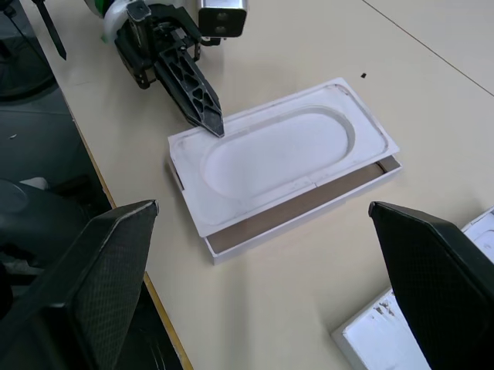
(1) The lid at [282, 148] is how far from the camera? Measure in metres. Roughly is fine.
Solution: 0.25
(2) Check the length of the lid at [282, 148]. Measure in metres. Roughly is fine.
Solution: 0.17
